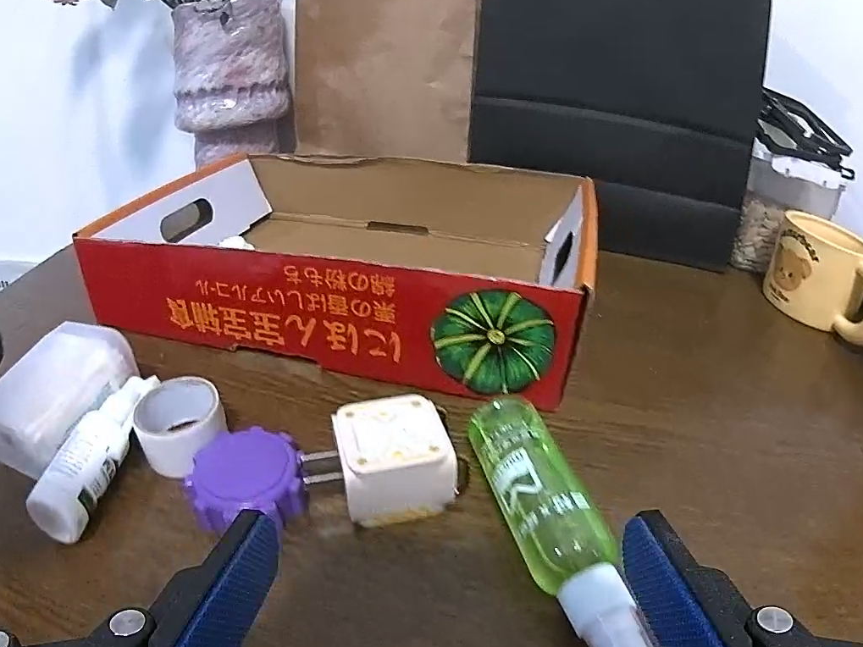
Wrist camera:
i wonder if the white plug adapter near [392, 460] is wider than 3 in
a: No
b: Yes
a
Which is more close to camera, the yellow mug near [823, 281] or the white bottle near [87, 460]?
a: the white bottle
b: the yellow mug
a
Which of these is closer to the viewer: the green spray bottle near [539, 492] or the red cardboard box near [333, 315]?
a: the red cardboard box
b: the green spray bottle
b
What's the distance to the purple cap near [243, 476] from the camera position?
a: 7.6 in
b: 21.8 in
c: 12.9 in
a
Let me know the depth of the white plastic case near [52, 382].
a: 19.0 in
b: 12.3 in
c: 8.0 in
c
